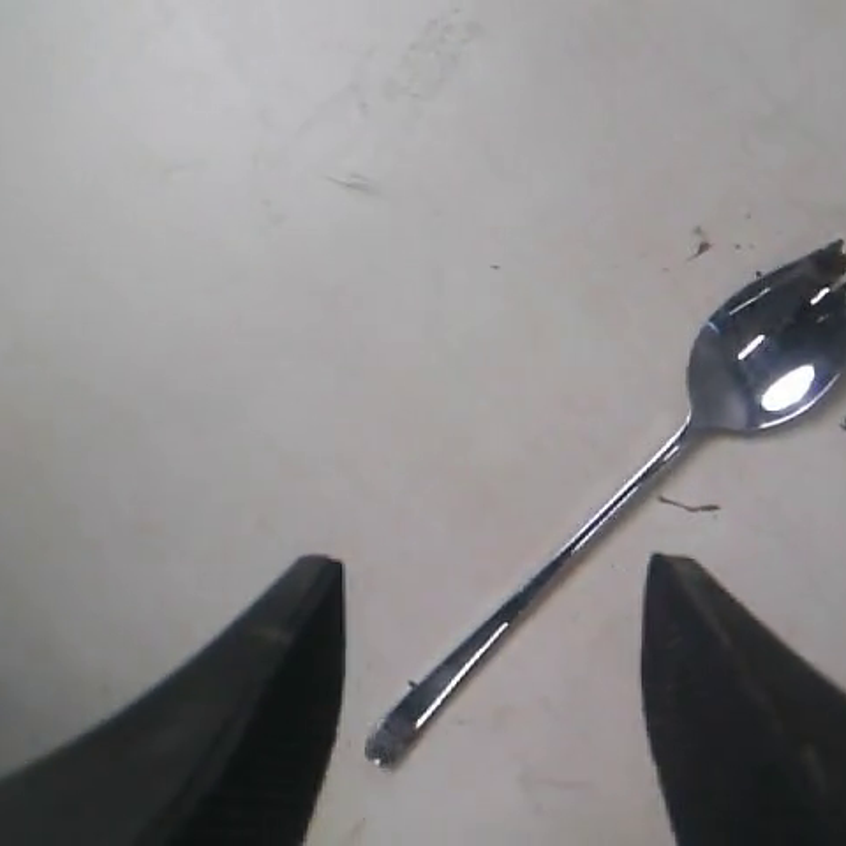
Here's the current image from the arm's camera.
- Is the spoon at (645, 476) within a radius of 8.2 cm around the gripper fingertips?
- Nope
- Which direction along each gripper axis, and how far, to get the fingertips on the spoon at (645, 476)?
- 4.6 cm right; 4.6 cm down; 13.9 cm forward
